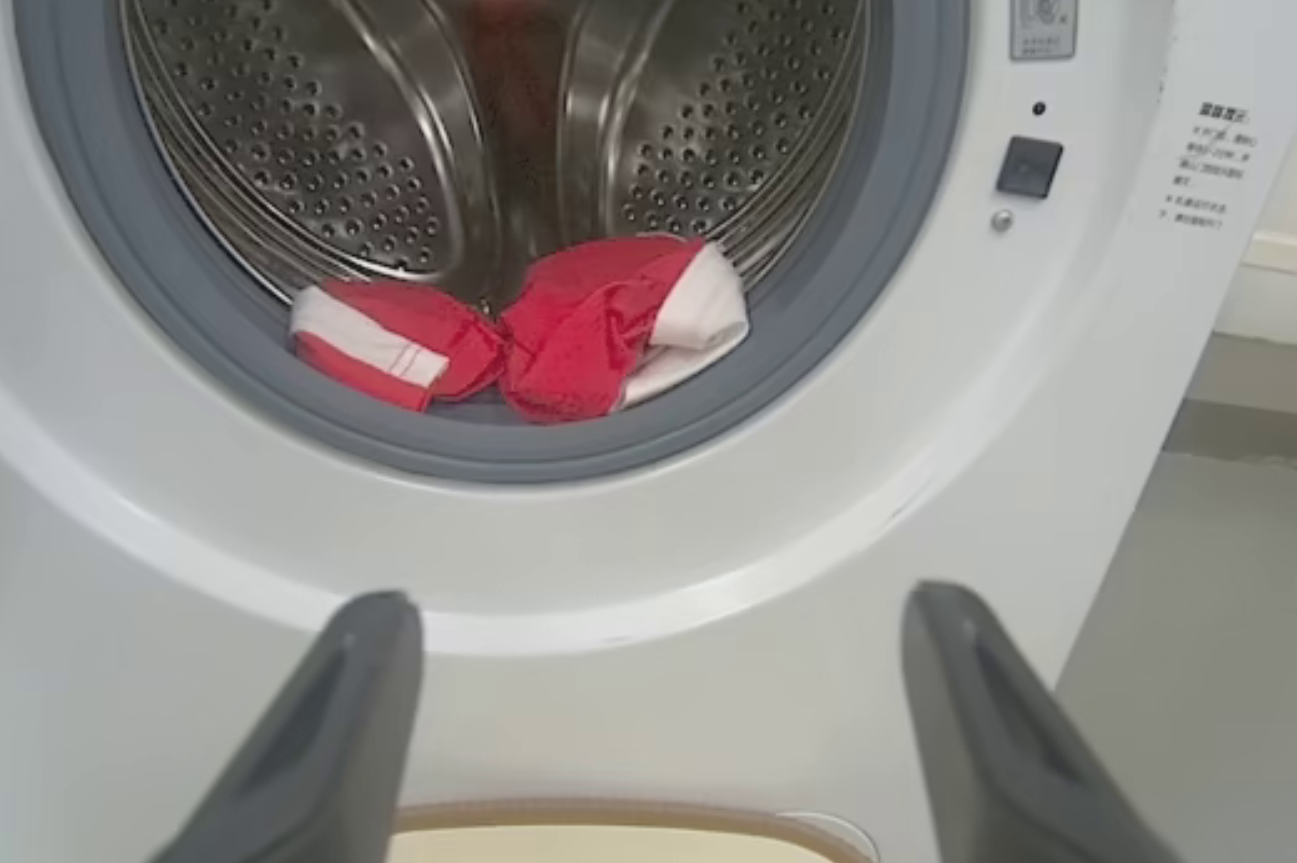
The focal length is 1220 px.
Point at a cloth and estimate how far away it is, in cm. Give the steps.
Position in the image: (385, 335)
Edges: (291, 306), (492, 373)
Size in pixels = √((492 - 291)² + (373 - 306)²) = 212 px
Actual size ≈ 9.2 cm
Depth = focal length × actual size / size in pixels = 1220 × 9.2 / 212 = 52.9 cm
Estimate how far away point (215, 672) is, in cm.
54.3
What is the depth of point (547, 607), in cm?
56.2
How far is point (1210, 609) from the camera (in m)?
1.18
